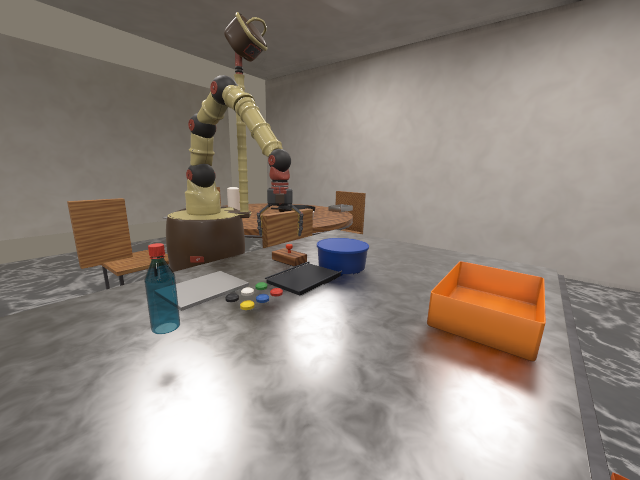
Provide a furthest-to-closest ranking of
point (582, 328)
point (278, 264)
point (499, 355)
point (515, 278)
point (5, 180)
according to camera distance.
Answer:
point (5, 180) > point (582, 328) > point (278, 264) > point (515, 278) > point (499, 355)

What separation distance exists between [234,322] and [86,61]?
695.1 cm

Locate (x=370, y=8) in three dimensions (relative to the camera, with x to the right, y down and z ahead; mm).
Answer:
(612, -2807, 3365)

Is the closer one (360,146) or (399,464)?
(399,464)

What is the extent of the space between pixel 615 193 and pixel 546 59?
178.9cm

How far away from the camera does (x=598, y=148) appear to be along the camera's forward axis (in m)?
3.231

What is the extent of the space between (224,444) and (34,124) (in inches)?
267.68

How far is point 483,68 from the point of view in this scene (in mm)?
3758

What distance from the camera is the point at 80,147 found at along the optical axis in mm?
5238

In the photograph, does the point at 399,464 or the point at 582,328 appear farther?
the point at 582,328

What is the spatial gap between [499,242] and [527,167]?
106.0cm

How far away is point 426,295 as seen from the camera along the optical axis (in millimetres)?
860

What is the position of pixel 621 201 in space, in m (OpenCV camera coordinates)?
(3.469, -0.443, 3.193)

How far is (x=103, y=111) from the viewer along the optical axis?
5.415m

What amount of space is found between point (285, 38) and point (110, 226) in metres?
3.703

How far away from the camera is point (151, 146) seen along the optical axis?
6.175 meters

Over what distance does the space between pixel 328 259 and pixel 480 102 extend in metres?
4.088

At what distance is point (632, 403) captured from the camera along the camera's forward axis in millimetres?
1638

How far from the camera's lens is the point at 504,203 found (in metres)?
3.884

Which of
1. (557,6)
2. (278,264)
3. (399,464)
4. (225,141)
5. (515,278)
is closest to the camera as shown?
(399,464)

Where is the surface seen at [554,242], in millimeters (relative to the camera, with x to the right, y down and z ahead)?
(3064, 33, 3626)

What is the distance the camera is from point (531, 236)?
376.4 centimetres

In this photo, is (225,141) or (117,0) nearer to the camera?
(117,0)
